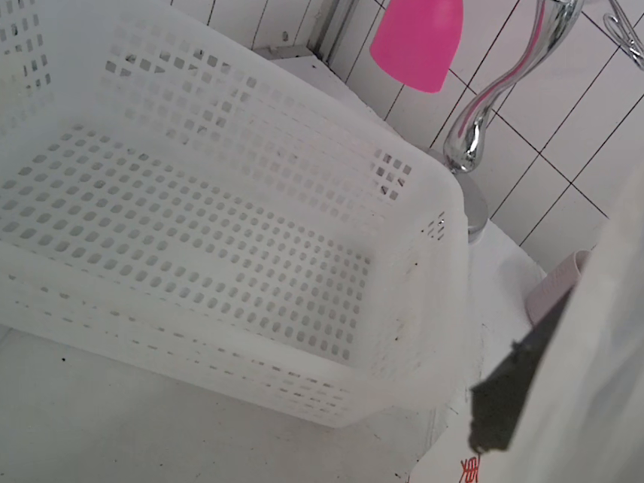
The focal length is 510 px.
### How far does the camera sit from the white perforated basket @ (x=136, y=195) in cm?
45.9 centimeters or so.

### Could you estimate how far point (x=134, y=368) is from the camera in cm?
The camera is 36.7 centimeters from point (x=134, y=368).

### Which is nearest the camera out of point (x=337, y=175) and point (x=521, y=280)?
Point (x=337, y=175), it seems.

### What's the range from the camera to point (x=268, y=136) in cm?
About 48.9 centimeters.

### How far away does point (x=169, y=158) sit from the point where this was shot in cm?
About 49.9 centimeters.

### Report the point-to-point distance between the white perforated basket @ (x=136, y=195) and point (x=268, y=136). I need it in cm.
Looks like 11.0 centimeters.

